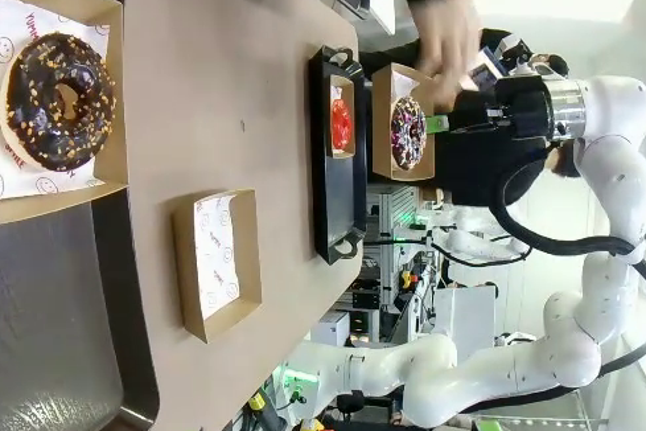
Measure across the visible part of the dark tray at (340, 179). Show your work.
Physical span ≈ 40.9 cm
Edge pixels: (335, 50), (343, 257)
Span in the image = √((343 - 335)² + (257 - 50)²) = 207 px
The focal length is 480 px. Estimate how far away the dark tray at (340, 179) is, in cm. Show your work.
Distance from the camera = focal length × physical span / span in the image = 480 × 40.9 / 207 = 94.8 cm
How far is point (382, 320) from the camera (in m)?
2.820
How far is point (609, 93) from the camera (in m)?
0.572
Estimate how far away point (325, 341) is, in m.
2.456
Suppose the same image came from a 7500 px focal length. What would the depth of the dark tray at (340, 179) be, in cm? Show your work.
Distance from the camera = focal length × physical span / span in the image = 7500 × 40.9 / 207 = 1481.9 cm
